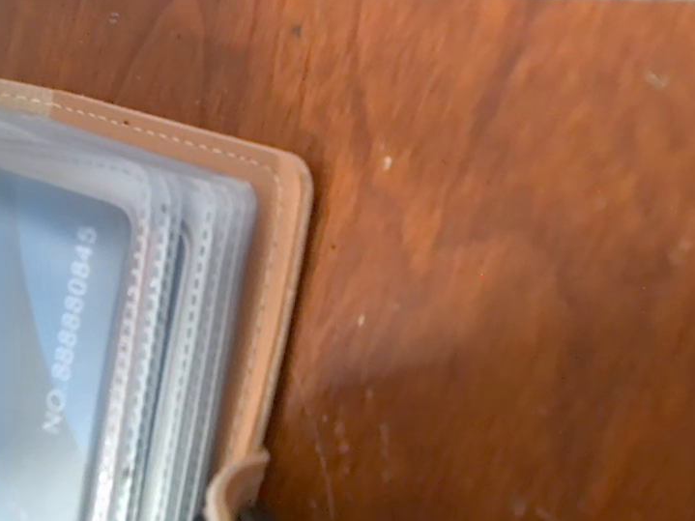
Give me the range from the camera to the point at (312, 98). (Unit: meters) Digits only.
0.090
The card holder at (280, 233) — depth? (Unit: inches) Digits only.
3.6
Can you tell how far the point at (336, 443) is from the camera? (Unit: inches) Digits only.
3.7
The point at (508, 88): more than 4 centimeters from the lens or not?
yes
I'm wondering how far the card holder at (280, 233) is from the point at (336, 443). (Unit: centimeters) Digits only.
2.8
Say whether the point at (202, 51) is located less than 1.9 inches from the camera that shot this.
no
